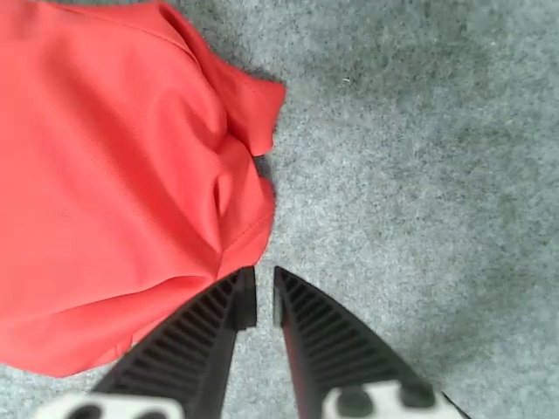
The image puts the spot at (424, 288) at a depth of 9.2 in.
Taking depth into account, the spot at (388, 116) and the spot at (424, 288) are 4.1 in apart.
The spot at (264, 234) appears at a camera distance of 8.3 in.
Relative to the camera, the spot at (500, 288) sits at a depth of 9.2 in.
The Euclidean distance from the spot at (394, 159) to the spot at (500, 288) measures 4.0 in.
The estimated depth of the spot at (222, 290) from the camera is 4.5 in.
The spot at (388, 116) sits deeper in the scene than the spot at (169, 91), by 1.9 in.
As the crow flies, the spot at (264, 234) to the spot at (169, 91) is 3.4 in.
